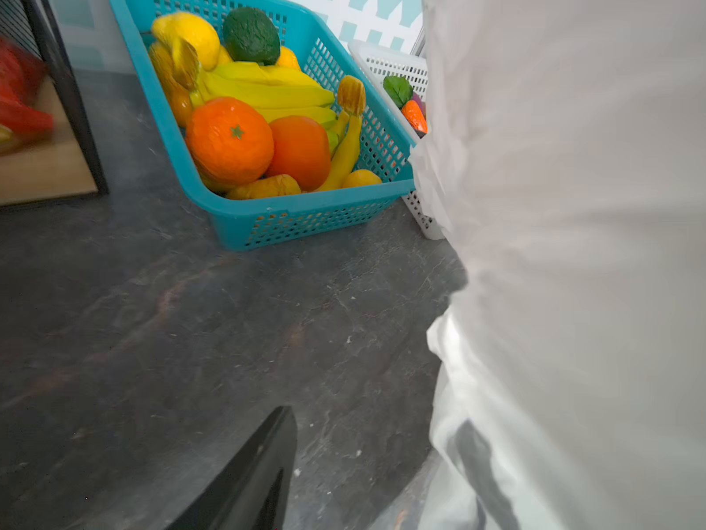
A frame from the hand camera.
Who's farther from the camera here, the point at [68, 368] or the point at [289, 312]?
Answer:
point at [289, 312]
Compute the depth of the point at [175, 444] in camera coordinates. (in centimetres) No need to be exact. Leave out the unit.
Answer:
23
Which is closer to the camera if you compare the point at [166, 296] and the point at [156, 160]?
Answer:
point at [166, 296]
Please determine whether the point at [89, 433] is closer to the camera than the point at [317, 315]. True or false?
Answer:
True
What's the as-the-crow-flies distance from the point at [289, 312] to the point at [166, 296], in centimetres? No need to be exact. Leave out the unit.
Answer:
11
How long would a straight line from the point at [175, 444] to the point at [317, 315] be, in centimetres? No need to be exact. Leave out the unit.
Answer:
14
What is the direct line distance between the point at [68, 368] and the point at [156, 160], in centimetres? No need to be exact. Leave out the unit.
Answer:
21
